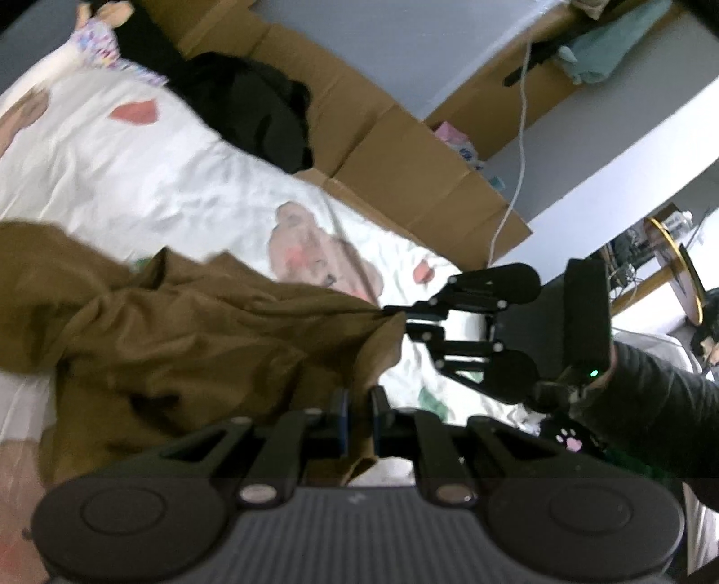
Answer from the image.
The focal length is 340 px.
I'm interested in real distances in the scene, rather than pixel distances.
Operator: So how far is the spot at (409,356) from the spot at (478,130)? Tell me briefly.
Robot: About 74.5 centimetres apart.
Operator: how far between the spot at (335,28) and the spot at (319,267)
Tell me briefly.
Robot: The distance is about 48.2 centimetres.
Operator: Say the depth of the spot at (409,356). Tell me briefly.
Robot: Depth: 51.8 centimetres.
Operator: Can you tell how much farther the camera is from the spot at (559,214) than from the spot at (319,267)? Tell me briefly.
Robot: The spot at (559,214) sits 19.4 centimetres further back.
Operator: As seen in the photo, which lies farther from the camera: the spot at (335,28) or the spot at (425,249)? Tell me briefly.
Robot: The spot at (425,249), it's more distant.
